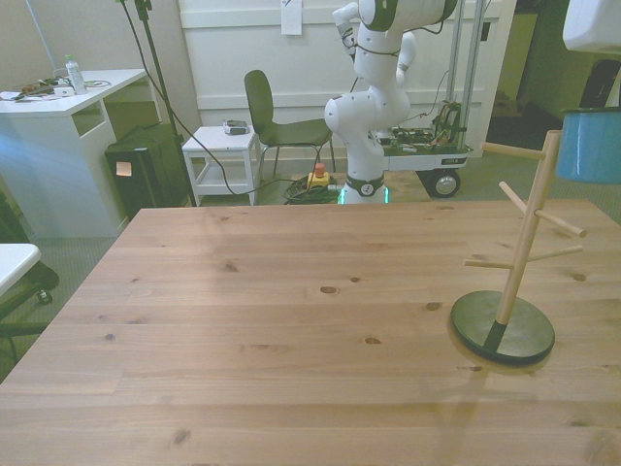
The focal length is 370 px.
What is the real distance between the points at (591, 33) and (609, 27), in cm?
1.9
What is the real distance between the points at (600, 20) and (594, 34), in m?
0.012
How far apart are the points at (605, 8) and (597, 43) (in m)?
0.031
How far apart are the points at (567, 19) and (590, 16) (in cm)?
3.2
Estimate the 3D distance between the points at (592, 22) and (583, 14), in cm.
1.7
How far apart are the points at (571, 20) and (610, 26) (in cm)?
3.6
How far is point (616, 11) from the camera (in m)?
0.370
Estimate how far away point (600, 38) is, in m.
0.374
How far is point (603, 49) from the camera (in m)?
0.406
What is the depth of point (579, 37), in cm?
38.3
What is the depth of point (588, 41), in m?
0.379
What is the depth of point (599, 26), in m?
0.370
